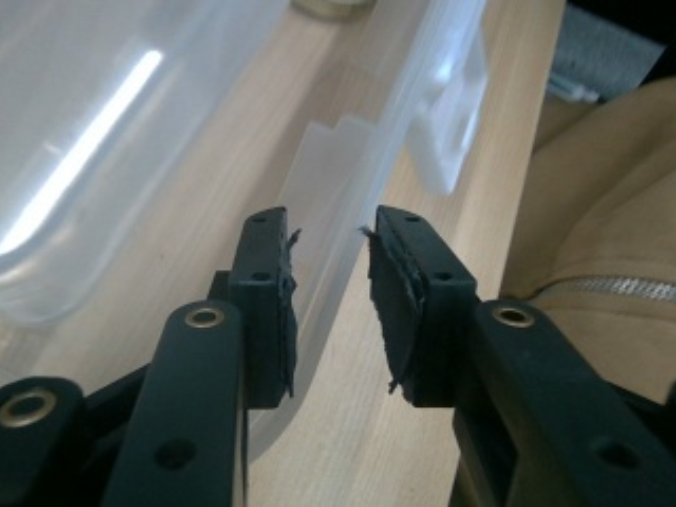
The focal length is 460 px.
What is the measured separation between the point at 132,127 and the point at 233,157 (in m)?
0.049

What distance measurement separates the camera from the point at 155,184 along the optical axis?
7.91 inches

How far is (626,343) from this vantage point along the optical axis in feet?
0.659

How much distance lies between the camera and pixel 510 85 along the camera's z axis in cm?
28.8

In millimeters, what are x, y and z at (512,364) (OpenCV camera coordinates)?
(23, 15, 63)

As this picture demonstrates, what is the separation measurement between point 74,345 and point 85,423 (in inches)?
5.24

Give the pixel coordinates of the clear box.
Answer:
(347, 231)

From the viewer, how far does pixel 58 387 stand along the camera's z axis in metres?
0.058

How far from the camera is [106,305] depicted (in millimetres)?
179

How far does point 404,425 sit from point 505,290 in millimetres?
108

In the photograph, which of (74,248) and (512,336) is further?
(74,248)

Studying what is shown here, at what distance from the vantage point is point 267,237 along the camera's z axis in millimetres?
93

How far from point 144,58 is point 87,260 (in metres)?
0.108

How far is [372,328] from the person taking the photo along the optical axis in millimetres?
211

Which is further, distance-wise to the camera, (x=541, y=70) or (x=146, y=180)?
(x=541, y=70)

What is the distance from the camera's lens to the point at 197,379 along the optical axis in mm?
59

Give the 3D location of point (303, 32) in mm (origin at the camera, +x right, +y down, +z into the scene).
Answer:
(-20, -123, 254)
